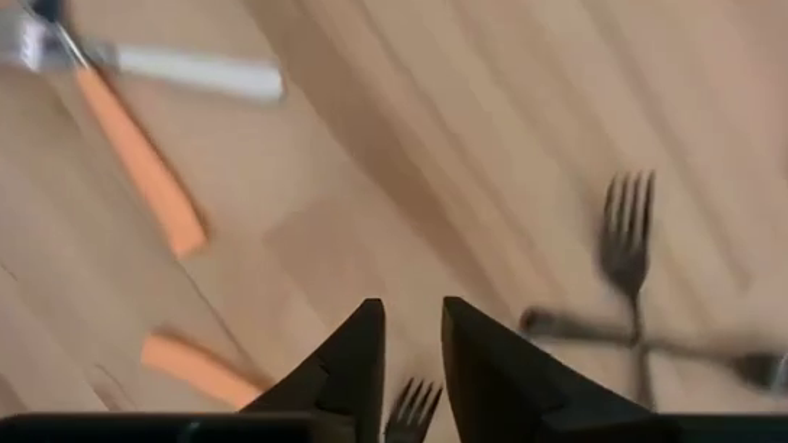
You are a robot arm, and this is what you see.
**To come at the white handle from its side facing the gripper, should you approach it from its right or left, in the camera's view?**
right

**Suppose a hand presses on the camera-view right side of the white handle and shoves it sideways; will the white handle go away from the gripper or toward the gripper?**
away from the gripper

